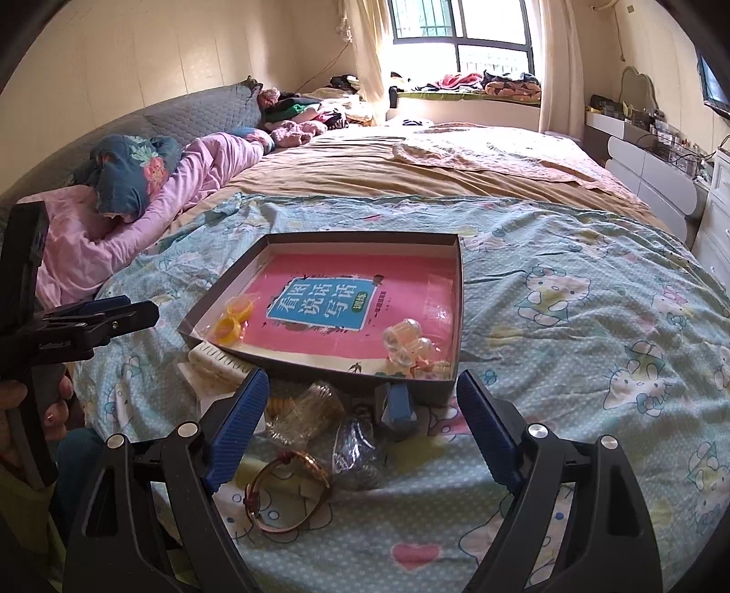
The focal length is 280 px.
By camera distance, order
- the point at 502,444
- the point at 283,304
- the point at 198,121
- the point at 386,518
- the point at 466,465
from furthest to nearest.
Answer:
the point at 198,121
the point at 283,304
the point at 466,465
the point at 386,518
the point at 502,444

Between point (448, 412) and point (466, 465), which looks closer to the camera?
point (466, 465)

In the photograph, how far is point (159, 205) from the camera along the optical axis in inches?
25.81

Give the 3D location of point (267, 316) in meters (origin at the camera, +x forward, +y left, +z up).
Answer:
(0.331, 0.117, -0.020)

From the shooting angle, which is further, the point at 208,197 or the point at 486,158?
the point at 208,197

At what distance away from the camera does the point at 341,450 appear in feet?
0.555

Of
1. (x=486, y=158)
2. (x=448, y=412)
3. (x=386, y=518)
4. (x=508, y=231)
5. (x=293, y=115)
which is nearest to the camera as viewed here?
(x=386, y=518)

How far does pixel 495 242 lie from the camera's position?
1.240 ft

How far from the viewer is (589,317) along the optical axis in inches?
9.43

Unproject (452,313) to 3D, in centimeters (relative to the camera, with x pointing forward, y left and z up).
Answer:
(29.3, -9.8, -1.4)

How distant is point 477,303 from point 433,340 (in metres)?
0.076

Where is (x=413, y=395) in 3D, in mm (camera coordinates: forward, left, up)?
(213, -41, -76)

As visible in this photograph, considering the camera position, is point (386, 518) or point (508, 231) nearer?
point (386, 518)

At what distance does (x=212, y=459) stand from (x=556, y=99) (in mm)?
2960

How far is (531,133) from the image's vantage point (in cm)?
115.3

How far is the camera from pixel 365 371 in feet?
0.832

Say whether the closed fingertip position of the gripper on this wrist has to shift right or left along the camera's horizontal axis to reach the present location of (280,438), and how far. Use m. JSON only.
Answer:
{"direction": "left", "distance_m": 0.065}

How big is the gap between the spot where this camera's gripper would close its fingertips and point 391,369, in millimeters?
129

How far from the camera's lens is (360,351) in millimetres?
274

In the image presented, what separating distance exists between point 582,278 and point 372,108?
2.523 metres

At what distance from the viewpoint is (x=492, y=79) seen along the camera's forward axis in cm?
185.8

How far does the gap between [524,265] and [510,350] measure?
0.141m

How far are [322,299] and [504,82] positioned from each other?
286.6cm

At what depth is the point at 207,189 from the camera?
919mm

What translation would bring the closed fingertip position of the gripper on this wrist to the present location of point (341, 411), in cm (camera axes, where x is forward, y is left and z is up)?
(8.0, 1.8, -5.1)

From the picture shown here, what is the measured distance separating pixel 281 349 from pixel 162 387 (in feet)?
0.517

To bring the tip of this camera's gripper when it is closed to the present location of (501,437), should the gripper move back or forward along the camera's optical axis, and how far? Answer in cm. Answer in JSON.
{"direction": "back", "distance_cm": 5.7}
